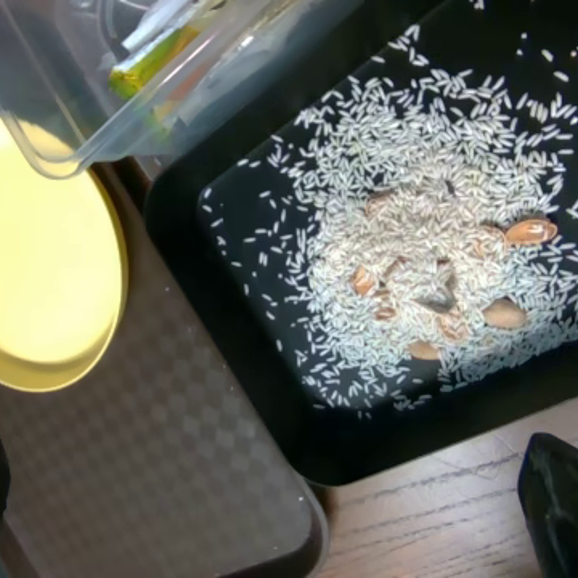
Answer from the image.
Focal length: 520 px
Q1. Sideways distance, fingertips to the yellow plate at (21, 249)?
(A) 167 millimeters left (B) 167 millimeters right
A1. (A) 167 millimeters left

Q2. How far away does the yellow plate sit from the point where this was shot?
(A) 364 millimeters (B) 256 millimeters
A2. (A) 364 millimeters

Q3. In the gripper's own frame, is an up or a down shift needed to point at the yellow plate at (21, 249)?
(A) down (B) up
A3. (A) down

